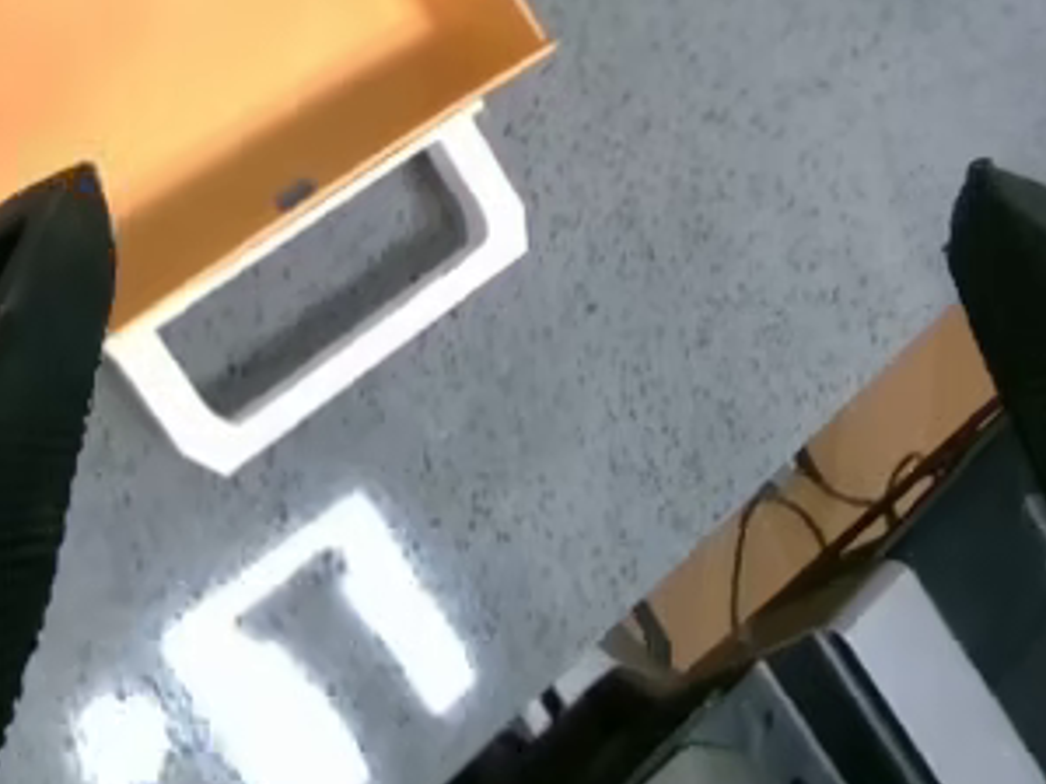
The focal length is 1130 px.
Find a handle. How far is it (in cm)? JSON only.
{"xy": [222, 442], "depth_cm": 35.3}
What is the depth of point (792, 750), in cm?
51.7
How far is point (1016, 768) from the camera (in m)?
0.539
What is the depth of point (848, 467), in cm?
157.0
